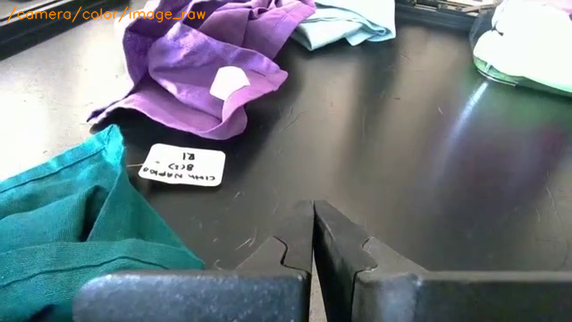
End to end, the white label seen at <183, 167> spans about 5 centimeters.
